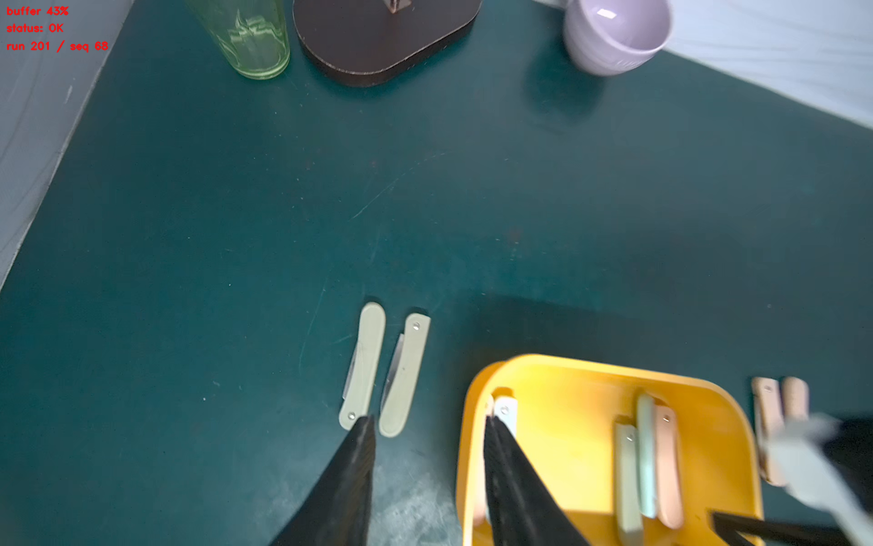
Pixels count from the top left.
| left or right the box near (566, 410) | Right |
